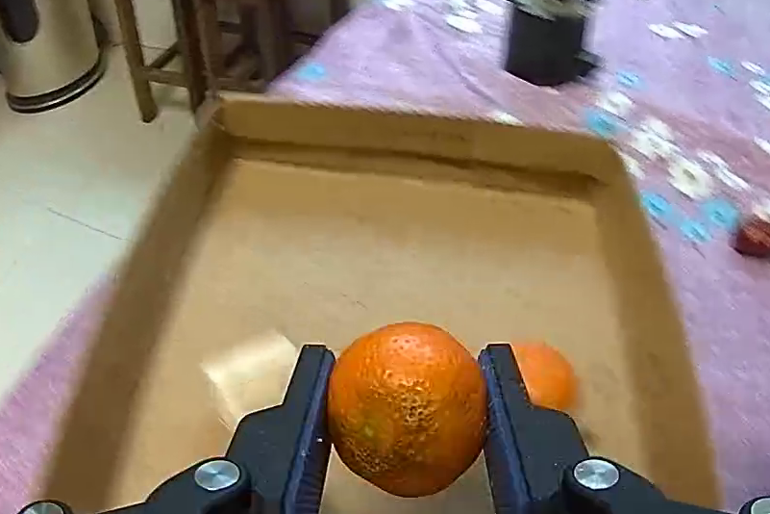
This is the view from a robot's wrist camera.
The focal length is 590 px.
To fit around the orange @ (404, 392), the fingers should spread 0.028 m.
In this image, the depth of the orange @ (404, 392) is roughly 0.097 m.
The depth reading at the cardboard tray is 0.270 m.
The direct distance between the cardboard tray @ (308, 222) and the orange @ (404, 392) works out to 0.180 m.
